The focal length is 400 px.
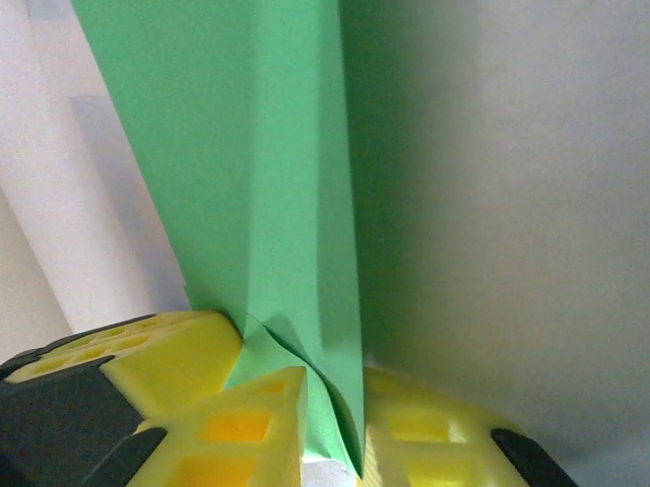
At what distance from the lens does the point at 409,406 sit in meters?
0.07

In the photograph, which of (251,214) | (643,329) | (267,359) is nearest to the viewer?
(643,329)

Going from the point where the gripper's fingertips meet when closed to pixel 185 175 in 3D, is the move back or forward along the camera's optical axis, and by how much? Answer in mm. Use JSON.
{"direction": "forward", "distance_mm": 20}

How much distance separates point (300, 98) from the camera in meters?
0.07

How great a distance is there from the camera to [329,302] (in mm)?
85

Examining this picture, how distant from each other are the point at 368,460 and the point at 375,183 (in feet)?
0.15

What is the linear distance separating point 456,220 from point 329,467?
9.7cm

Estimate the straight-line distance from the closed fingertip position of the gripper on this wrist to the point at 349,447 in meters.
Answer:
0.01

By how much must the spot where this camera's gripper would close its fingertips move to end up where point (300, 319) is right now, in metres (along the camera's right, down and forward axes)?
(-0.007, -0.015, 0.002)

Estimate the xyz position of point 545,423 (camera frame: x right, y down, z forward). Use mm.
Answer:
(35, 29, 63)

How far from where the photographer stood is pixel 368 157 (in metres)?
0.07

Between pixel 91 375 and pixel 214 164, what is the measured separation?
0.206 ft

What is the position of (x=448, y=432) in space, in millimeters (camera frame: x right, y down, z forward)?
(22, 33, 69)

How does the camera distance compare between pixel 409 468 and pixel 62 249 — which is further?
pixel 62 249

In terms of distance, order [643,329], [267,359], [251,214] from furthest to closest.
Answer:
1. [267,359]
2. [251,214]
3. [643,329]

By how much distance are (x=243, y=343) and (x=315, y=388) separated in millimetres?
39

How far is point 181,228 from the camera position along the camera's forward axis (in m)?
0.13

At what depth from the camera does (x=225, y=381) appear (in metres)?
0.12

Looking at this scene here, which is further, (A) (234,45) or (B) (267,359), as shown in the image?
(B) (267,359)

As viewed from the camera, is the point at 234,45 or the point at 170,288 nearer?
the point at 234,45

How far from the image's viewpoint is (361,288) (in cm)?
8.2

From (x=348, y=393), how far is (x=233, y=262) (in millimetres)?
49

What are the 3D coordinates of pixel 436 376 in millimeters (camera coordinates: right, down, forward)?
(22, 26, 76)

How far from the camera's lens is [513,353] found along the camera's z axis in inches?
2.46

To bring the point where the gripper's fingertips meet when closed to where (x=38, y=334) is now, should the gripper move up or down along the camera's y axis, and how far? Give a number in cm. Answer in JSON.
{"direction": "down", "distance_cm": 8.8}

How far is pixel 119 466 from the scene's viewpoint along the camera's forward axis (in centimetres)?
5.4

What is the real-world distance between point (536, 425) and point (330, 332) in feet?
0.14
